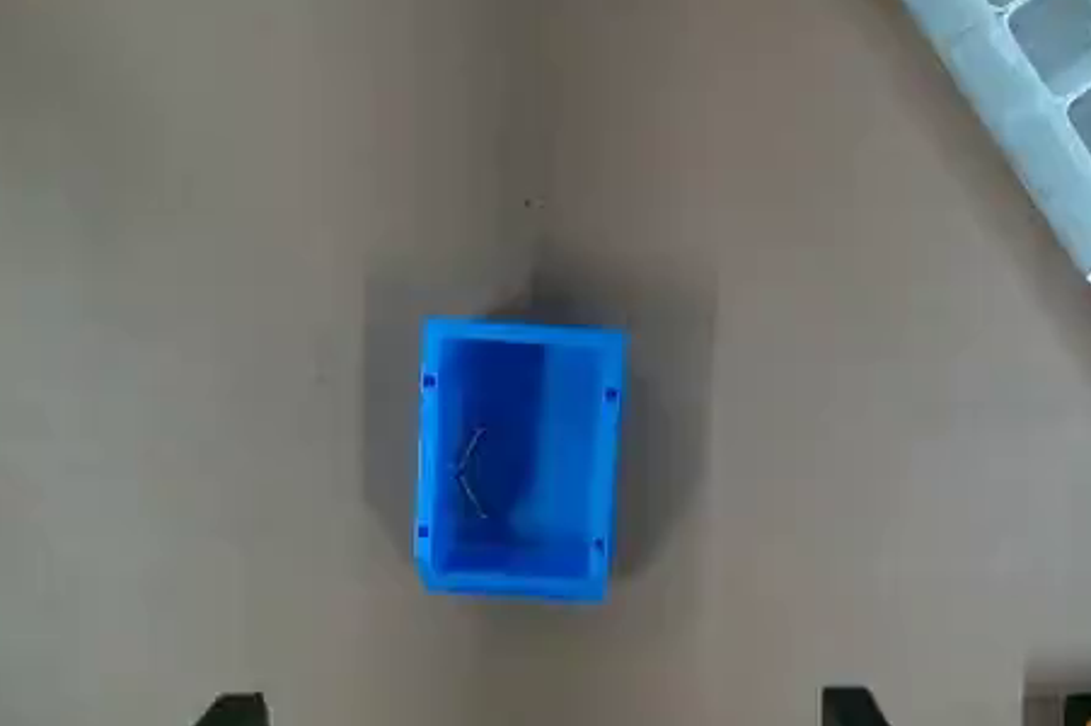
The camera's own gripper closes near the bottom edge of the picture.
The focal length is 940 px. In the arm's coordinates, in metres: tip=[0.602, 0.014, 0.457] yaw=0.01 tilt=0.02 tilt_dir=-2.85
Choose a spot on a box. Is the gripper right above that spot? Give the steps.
Box: pixel (431, 485)
Going straight down, the gripper lands at: (608, 383)
Gap right in the image ≈ -0.102 m
Gap up in the image ≈ -0.058 m
Image right, in the arm's axes = (cos(yaw), sin(yaw)) = (cos(0.01), sin(0.01)) = (1.000, 0.010)
Image up, in the arm's axes = (-sin(yaw), cos(yaw)) = (-0.010, 1.000)
Move = gap right × image right + gap up × image up = -0.102 × (1.000, 0.010) + (-0.058) × (-0.010, 1.000) = (-0.101, -0.059) m
New position = tip + move = (0.602, 0.014) + (-0.101, -0.059) = (0.501, -0.045) m
Distance to move = √((-0.101)² + (-0.059)²) = 0.117 m
Lined up (within 0.02 m)? 0.117 ≥ 0.02, so no
